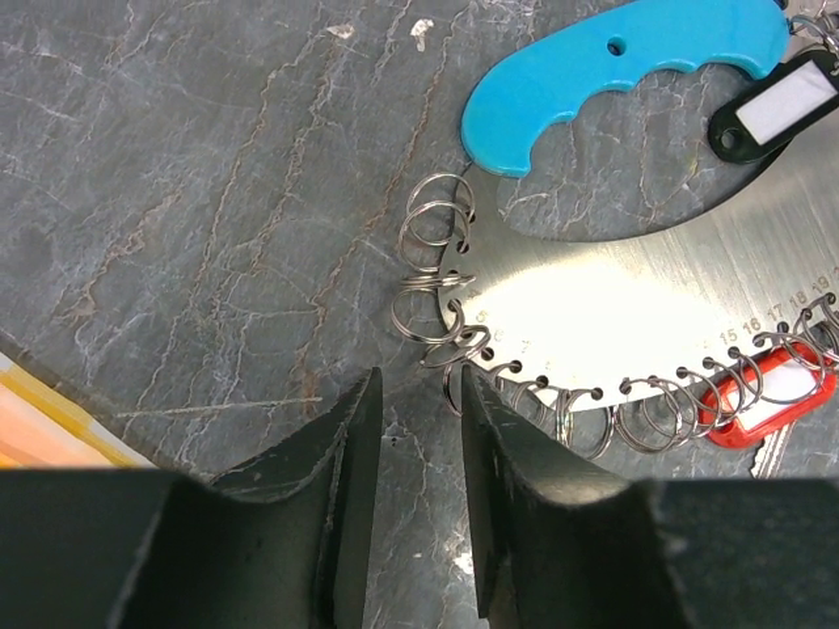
Considering only the image's vertical axis, the way the black tag lies from the red-tagged key @ (788, 380) is up.
The correct sideways move for the gripper to avoid the red-tagged key @ (788, 380) is to the left.
From the camera's view, the black tag is located, with respect to the hand, on the right.
